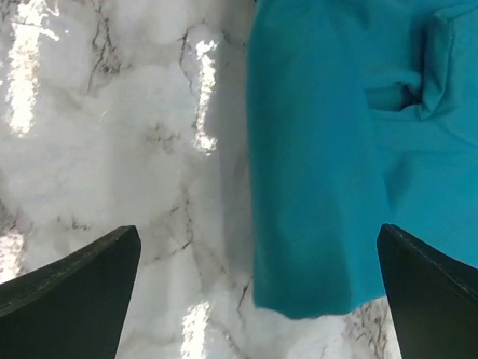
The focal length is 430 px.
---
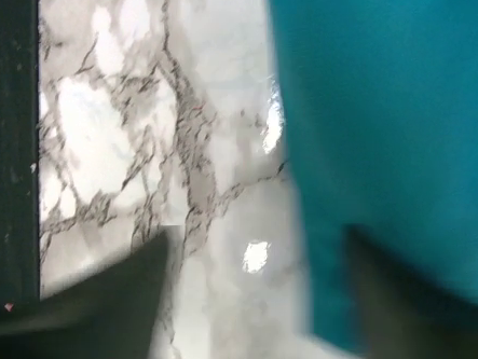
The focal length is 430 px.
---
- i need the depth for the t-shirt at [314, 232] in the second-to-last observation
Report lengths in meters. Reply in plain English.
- Maybe 0.177 metres.
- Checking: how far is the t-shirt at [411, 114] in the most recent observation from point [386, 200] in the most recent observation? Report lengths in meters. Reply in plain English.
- Straight line: 0.032 metres.
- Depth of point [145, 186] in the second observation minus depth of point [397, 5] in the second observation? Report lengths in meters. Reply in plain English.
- Point [145, 186] in the second observation is farther by 0.063 metres.
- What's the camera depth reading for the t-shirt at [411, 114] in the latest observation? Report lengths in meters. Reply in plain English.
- Roughly 0.139 metres.
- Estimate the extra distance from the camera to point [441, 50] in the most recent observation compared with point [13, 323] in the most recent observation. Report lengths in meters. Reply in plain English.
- About 0.060 metres.
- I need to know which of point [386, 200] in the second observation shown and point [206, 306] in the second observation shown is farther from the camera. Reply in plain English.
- Point [206, 306] in the second observation shown sits farther back.
